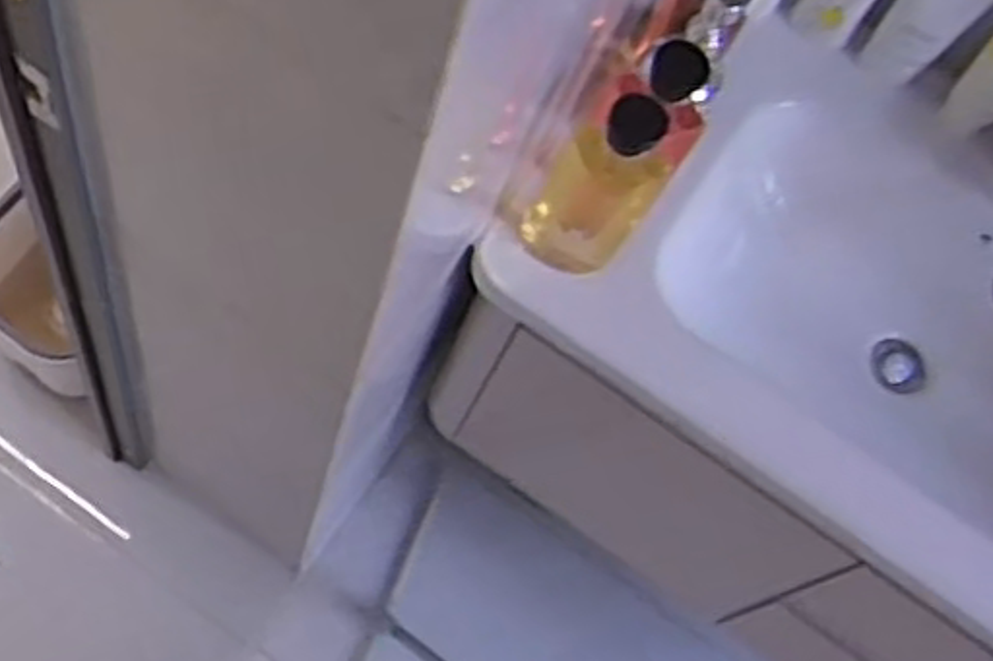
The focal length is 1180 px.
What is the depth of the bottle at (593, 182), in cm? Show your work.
Edge pixels: (657, 99), (542, 262)
Physical size ≈ 16.9 cm
Size in the image = √((657 − 542)² + (262 − 99)²) = 199 px
Depth = focal length × physical size / size in the image = 1180 × 16.9 / 199 = 100.2 cm
